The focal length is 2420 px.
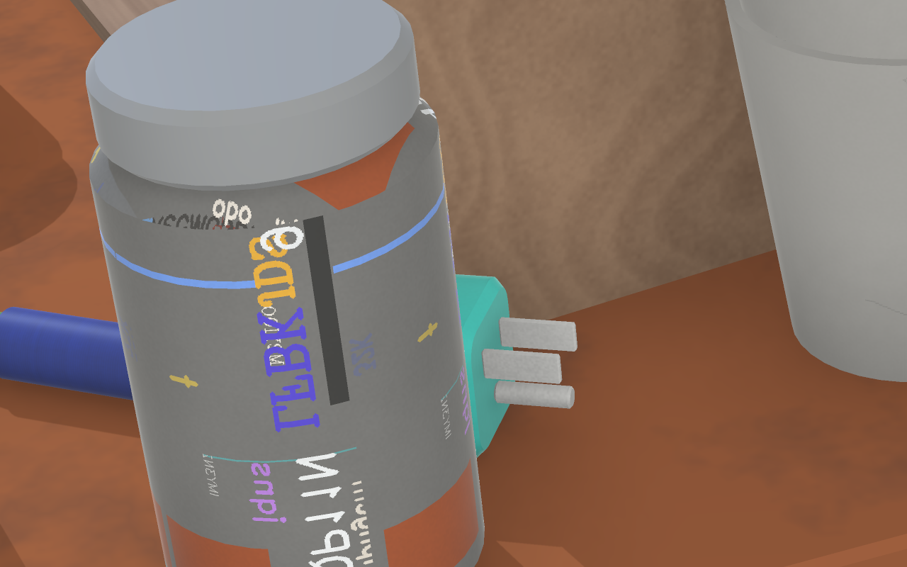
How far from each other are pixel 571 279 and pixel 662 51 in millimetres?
57

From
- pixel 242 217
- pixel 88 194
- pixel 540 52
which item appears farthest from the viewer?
pixel 88 194

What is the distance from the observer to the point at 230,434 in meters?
0.43

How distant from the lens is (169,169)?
1.332 feet

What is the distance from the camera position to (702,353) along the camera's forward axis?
1.756 ft

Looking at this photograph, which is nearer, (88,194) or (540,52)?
(540,52)

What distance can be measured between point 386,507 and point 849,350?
12.8 centimetres

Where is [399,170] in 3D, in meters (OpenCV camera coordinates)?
(-0.009, -0.019, 0.416)

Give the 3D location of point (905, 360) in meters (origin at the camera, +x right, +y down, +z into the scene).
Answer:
(0.096, 0.016, 0.513)

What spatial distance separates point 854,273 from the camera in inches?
19.83

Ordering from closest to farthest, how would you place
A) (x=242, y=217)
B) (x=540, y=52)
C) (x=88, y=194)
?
(x=242, y=217)
(x=540, y=52)
(x=88, y=194)

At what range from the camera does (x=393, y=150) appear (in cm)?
41.7

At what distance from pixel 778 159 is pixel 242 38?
13.1cm

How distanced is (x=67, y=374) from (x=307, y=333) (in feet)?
0.45

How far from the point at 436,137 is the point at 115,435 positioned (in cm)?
13.8

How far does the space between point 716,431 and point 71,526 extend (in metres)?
0.14

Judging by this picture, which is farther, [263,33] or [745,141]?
[745,141]

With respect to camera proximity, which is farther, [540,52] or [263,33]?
[540,52]

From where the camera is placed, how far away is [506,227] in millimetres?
539

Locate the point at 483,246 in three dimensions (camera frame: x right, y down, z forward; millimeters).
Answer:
(7, -8, 539)

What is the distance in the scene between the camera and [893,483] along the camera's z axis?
1.591 ft

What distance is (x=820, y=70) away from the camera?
1.561ft

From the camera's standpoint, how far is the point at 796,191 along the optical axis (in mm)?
502
